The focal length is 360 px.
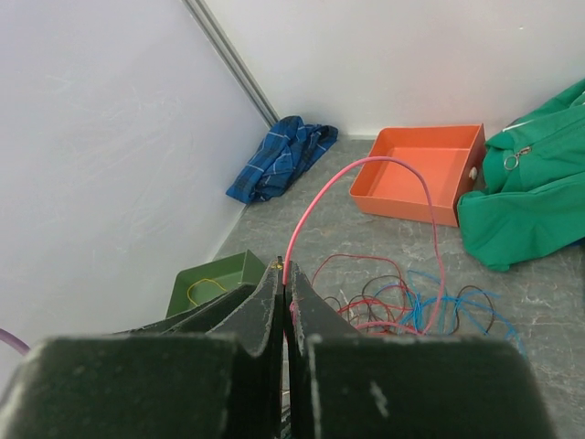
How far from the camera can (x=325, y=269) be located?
680 millimetres

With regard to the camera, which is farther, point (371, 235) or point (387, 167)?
point (387, 167)

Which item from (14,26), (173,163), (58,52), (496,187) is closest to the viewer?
(496,187)

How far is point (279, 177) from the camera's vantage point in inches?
33.72

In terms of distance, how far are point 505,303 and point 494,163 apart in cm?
20.4

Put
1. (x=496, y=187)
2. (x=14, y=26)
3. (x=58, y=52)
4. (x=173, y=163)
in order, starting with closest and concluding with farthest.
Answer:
(x=496, y=187), (x=14, y=26), (x=58, y=52), (x=173, y=163)

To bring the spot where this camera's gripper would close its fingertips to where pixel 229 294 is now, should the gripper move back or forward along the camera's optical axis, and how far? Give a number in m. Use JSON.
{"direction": "forward", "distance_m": 0.087}

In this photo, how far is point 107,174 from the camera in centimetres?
72.3

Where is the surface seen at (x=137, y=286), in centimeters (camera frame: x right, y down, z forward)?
(-35.0, 15.2, 81.2)

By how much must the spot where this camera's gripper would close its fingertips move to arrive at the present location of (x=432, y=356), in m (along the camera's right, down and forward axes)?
(0.015, -0.008, -0.116)

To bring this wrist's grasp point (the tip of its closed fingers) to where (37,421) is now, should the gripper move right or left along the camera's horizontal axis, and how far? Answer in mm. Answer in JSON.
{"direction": "left", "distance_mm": 19}

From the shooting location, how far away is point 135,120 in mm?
746

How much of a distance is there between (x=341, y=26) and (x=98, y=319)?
772mm

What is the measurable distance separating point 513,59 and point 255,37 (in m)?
0.516

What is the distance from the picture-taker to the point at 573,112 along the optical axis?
439 mm

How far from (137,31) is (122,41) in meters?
0.042

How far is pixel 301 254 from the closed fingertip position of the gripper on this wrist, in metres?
0.587

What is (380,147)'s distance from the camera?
2.453 ft

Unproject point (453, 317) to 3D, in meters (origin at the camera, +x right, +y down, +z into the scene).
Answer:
(0.237, 0.142, 0.516)

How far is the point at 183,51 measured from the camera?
0.796 metres

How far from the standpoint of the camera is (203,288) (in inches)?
31.77

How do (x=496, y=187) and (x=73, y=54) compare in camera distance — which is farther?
(x=73, y=54)

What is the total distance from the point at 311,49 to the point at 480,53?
32.7 cm

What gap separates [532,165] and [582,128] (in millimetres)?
69

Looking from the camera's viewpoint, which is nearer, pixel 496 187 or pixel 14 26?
pixel 496 187

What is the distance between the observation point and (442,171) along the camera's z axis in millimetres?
679

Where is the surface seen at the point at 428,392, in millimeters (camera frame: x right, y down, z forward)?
(12, 15, 30)
